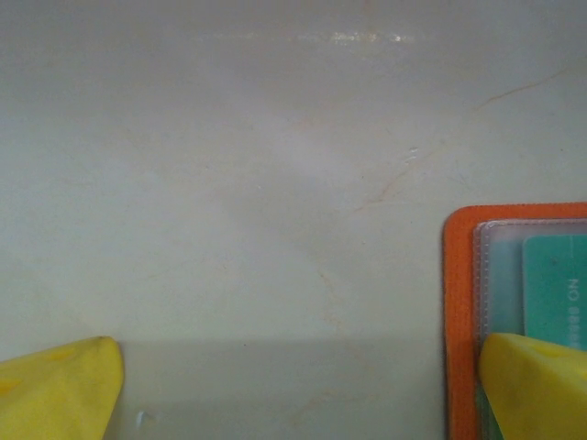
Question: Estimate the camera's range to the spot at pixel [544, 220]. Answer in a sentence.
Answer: Measured from the camera, the spot at pixel [544, 220] is 9.8 centimeters away.

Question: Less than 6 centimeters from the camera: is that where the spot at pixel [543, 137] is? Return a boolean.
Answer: false

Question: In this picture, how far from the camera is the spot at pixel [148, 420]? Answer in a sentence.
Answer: The camera sees the spot at pixel [148, 420] at a depth of 9.5 centimeters.

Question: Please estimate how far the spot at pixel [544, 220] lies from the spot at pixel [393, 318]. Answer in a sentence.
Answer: Taking depth into account, the spot at pixel [544, 220] and the spot at pixel [393, 318] are 5.0 centimeters apart.

